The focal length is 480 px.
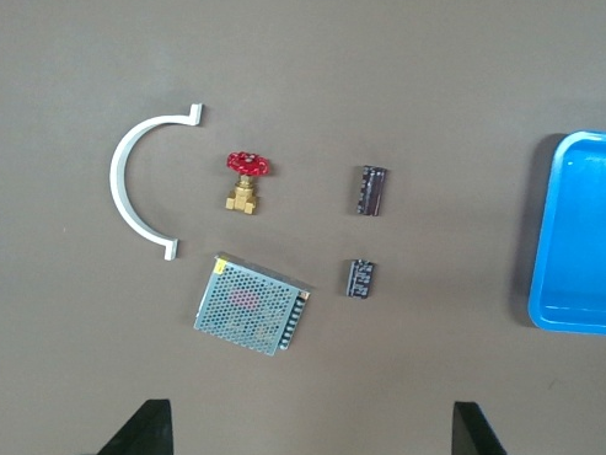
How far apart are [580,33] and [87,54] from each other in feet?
2.02

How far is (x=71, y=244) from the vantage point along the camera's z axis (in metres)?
0.65

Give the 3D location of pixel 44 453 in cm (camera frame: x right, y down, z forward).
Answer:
(-36.8, 32.4, 69.6)

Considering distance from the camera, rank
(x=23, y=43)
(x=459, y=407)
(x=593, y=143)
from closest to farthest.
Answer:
1. (x=459, y=407)
2. (x=593, y=143)
3. (x=23, y=43)

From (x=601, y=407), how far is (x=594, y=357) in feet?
0.27

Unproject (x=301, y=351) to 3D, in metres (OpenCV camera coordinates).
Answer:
(-0.001, 0.172, 0.659)

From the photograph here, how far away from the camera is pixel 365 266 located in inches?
24.17

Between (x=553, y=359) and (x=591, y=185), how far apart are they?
0.25m

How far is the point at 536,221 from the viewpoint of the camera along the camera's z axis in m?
0.62

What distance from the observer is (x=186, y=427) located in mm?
682

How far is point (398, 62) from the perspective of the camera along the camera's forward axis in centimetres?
59.8

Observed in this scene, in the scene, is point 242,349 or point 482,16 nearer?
point 482,16

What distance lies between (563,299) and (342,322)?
0.31 metres

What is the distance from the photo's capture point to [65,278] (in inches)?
25.83

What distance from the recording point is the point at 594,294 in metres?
0.63

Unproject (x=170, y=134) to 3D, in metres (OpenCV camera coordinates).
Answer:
(-0.166, -0.117, 0.623)

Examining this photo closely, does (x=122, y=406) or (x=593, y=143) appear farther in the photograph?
(x=122, y=406)

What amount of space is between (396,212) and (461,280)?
132 millimetres

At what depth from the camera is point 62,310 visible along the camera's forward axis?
0.66 m

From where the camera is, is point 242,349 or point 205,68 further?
point 242,349

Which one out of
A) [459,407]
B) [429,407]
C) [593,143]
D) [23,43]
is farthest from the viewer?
[429,407]

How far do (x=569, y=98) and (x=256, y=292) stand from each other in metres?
0.48

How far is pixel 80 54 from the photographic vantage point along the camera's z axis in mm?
613
